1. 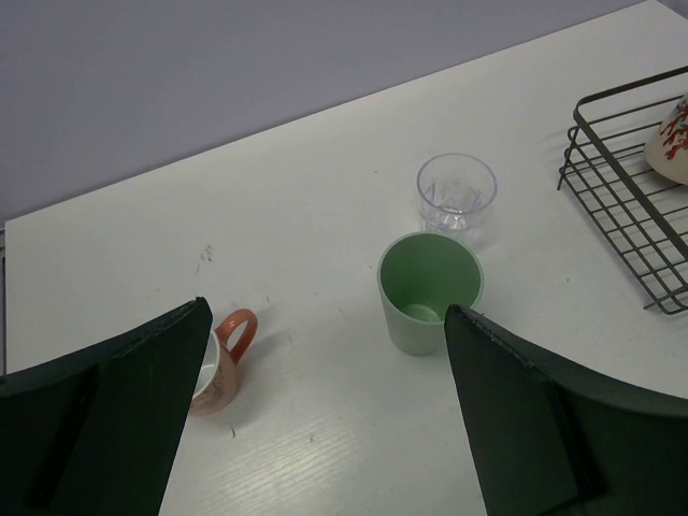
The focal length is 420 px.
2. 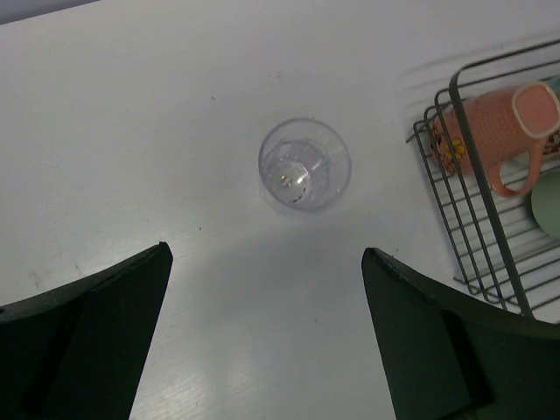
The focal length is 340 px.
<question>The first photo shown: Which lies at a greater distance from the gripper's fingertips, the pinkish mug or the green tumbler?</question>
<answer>the green tumbler</answer>
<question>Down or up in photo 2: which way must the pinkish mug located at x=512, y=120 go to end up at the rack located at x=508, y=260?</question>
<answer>down</answer>
